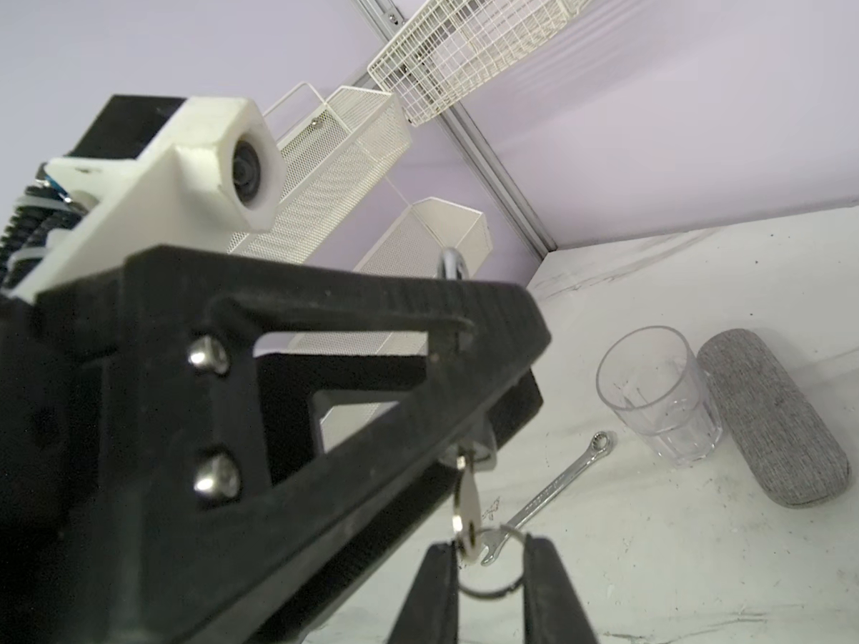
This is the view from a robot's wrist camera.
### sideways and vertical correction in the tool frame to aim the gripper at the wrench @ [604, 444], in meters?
right by 0.125, down by 0.262

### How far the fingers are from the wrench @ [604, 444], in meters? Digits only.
0.421

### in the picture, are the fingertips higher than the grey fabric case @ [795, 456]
no

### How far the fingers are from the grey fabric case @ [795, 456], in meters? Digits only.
0.327

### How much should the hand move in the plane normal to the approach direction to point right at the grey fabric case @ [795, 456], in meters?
right by 0.218, down by 0.159

